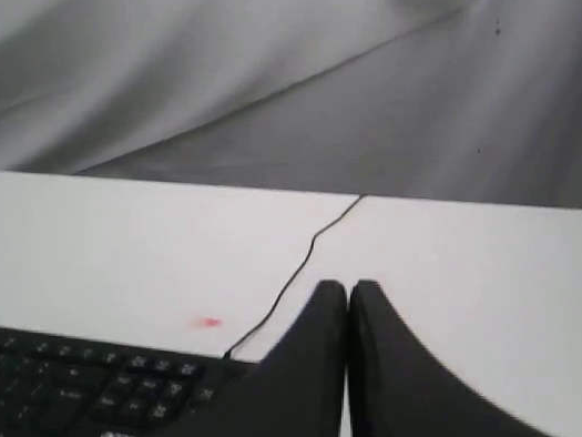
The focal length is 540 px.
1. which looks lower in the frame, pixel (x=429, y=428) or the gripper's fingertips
In the frame, pixel (x=429, y=428) appears lower than the gripper's fingertips.
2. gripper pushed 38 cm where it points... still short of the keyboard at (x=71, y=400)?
no
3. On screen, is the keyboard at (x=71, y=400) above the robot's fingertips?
No.
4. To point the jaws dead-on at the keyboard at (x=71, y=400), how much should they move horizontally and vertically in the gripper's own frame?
To line the gripper up with the keyboard at (x=71, y=400) in its own frame, it should move 18.2 cm to the left and 18.8 cm down.
